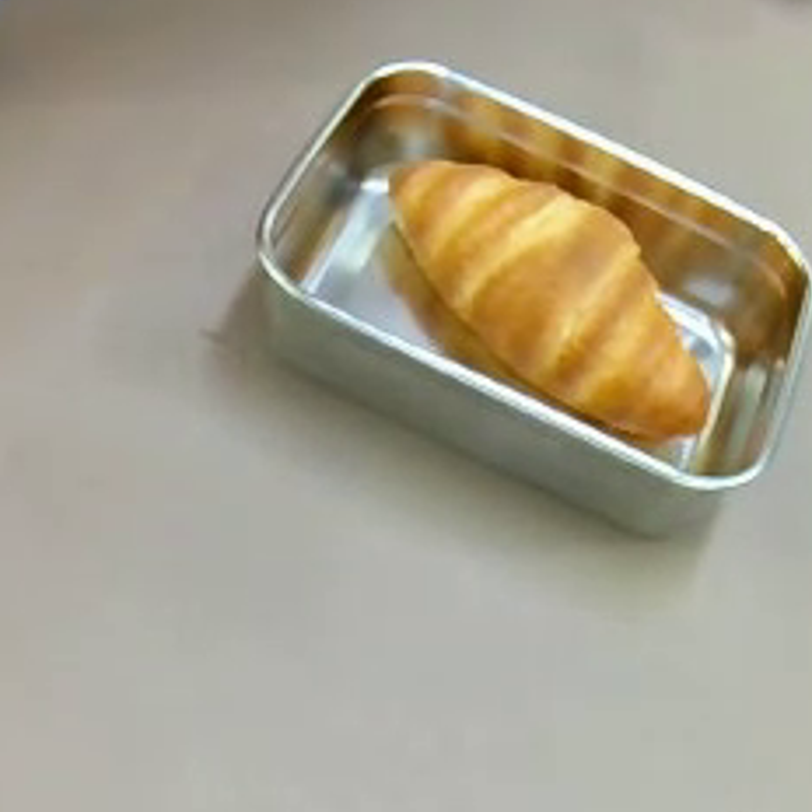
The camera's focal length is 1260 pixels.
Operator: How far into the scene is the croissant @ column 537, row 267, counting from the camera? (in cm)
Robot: 43 cm
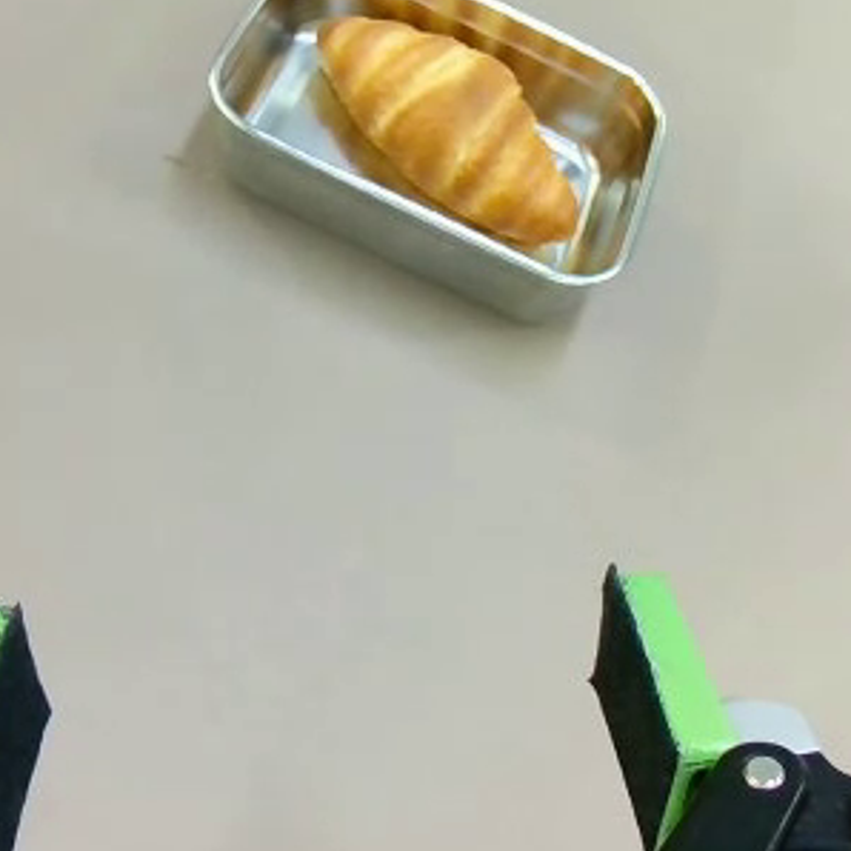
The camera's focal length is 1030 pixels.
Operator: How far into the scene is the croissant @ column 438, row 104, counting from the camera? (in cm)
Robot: 43 cm
